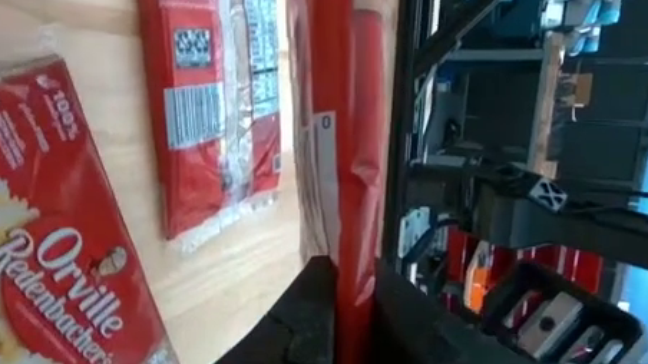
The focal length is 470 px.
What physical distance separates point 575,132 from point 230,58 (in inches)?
149.68

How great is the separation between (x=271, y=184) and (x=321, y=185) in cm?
21.4

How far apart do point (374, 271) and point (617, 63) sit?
386.3cm

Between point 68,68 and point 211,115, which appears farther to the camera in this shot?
point 211,115

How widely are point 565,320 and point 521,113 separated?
2.64 metres

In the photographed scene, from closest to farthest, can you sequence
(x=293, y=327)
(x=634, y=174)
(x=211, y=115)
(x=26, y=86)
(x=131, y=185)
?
(x=293, y=327), (x=26, y=86), (x=131, y=185), (x=211, y=115), (x=634, y=174)

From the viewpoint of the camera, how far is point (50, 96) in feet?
0.48

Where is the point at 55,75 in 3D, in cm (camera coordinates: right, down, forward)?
(-8.9, -3.5, 14.8)

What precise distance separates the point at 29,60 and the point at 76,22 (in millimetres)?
30

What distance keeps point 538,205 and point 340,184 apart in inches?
16.47

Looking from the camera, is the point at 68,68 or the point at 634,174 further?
the point at 634,174

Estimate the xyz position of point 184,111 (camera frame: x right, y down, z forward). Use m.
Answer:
(-0.064, -0.032, 0.210)

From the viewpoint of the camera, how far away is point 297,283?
8.7 centimetres

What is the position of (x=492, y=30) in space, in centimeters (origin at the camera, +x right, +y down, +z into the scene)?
(78.1, -70.6, 224.7)

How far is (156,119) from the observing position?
0.668 ft

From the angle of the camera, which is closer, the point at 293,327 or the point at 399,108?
the point at 293,327

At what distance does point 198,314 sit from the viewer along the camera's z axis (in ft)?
0.82

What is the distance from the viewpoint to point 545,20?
81.25 inches

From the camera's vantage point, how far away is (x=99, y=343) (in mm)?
174

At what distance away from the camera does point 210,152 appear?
22.9 centimetres

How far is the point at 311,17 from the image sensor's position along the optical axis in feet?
0.27

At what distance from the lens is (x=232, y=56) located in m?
0.24

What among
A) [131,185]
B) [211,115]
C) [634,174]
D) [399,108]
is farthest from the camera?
[634,174]
